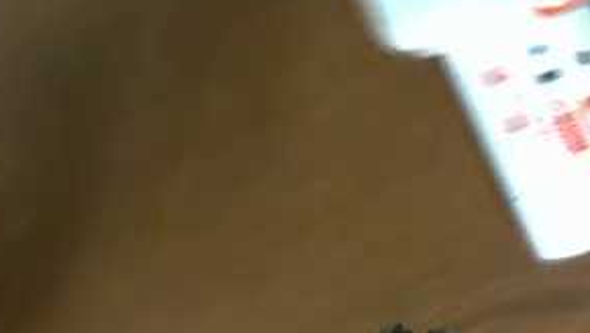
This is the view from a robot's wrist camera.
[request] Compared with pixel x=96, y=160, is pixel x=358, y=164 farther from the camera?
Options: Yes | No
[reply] No
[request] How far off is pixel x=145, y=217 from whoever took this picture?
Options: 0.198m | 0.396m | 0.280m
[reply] 0.396m
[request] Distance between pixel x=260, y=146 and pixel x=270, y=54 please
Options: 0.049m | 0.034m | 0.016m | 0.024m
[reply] 0.049m
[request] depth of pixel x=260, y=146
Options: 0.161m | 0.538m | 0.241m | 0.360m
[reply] 0.360m
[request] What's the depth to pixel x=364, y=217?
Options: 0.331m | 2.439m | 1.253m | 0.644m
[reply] 0.331m
